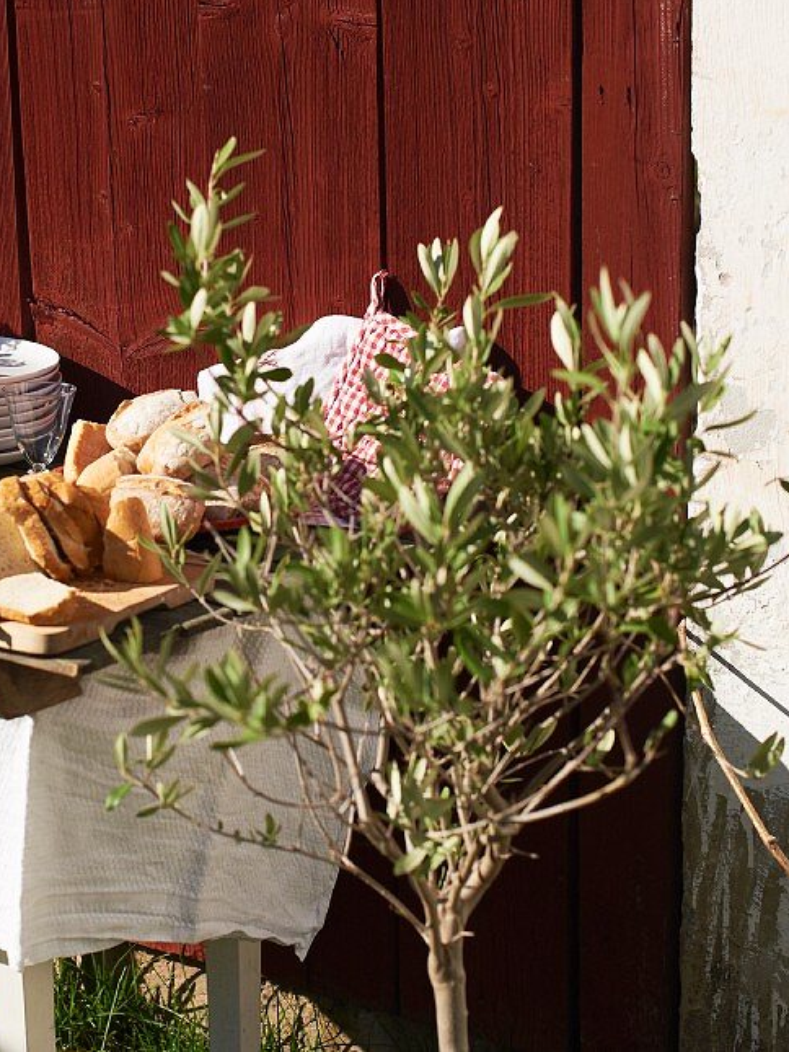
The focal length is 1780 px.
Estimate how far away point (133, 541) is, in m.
2.059
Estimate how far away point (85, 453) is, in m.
2.367
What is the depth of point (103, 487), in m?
2.266
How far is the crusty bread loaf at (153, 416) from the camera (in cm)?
245.7
